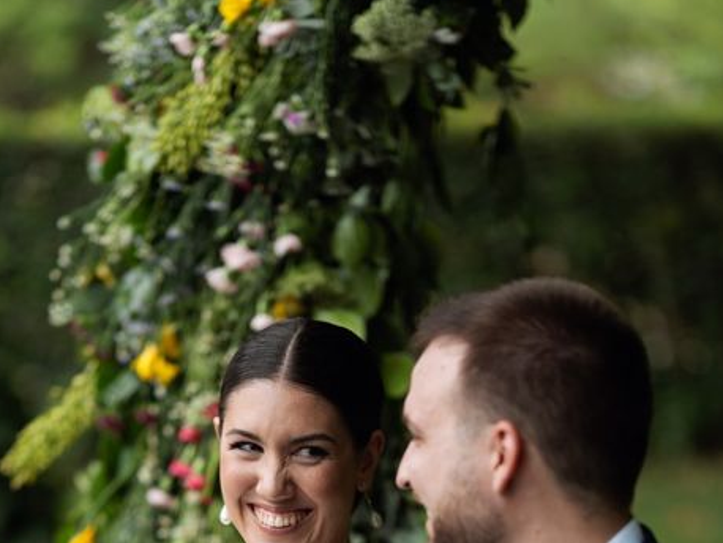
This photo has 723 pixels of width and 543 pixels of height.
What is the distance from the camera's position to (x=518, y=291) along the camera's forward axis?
7.46ft

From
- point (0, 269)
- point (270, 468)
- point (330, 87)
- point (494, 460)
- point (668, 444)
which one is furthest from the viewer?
point (668, 444)

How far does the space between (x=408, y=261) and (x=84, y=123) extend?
92 cm

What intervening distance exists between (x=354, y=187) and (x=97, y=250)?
93cm

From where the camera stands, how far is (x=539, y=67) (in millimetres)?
18996

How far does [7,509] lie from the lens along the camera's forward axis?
25.6 feet

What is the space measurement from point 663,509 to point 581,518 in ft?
28.4

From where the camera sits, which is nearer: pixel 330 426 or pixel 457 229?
pixel 330 426

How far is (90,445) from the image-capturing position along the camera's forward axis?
894 cm

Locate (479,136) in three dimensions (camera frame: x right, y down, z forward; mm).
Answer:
(297, -341, 3880)

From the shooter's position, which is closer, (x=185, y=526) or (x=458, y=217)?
(x=185, y=526)

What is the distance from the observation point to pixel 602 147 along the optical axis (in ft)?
38.1

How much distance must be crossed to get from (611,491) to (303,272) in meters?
1.41

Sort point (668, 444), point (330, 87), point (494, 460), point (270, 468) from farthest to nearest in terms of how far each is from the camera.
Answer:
point (668, 444) > point (330, 87) > point (270, 468) > point (494, 460)

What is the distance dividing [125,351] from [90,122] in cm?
59

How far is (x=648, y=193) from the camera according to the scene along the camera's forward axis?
11555mm

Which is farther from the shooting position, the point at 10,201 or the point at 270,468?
the point at 10,201

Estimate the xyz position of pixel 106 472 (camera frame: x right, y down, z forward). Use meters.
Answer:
(-0.68, 0.54, 4.05)

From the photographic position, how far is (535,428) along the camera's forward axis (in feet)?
7.18

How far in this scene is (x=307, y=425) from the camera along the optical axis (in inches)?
108

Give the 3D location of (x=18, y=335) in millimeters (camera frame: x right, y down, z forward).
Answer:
(-2110, 393, 9363)

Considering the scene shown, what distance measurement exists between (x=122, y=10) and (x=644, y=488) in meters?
8.22

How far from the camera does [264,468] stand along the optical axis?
2.74m
